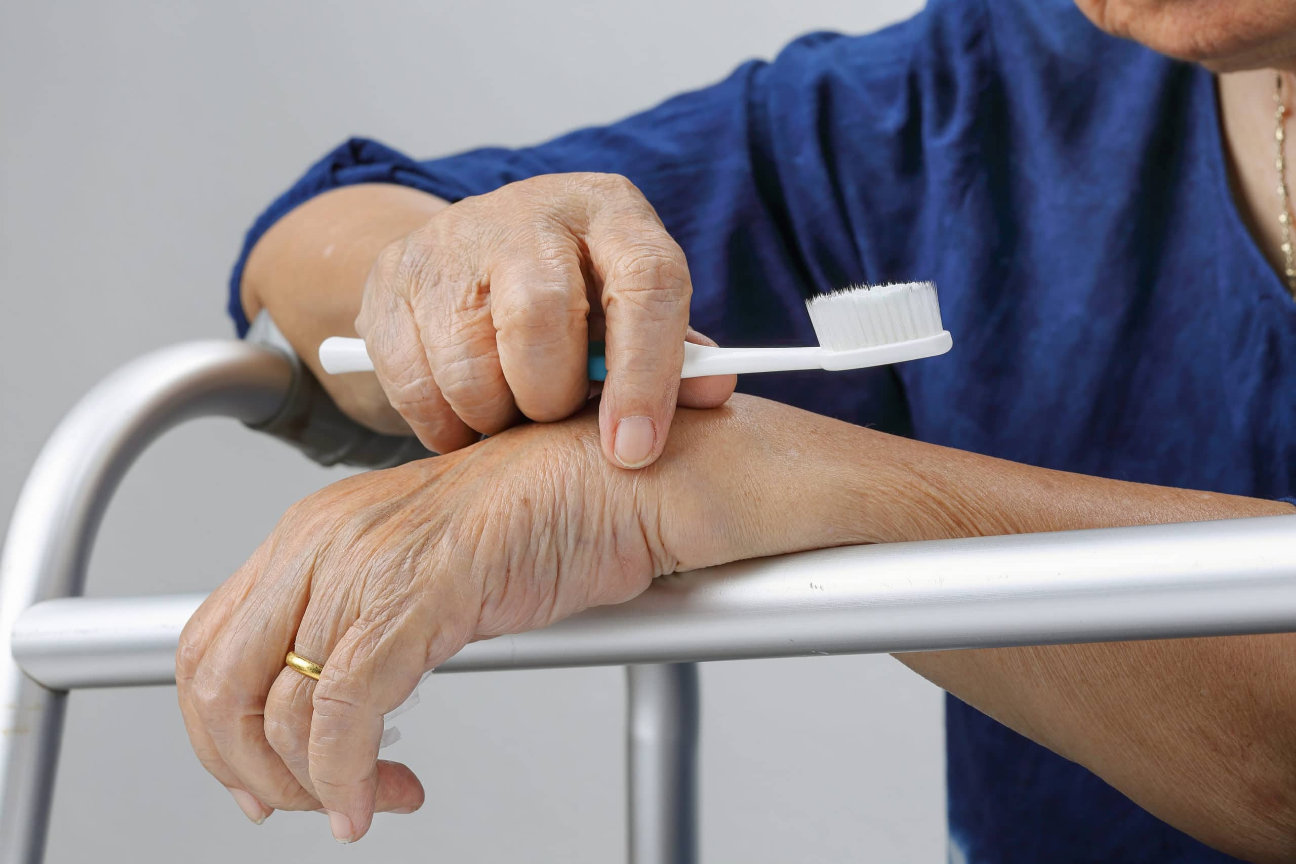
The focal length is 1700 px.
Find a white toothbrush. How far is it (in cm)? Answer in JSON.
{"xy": [834, 324], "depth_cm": 44.4}
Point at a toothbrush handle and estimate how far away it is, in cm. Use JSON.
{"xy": [693, 359], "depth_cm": 46.3}
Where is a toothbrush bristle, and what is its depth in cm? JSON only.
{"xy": [875, 315], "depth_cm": 44.1}
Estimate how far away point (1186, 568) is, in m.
0.382
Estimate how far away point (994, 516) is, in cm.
47.6
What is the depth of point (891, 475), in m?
0.472
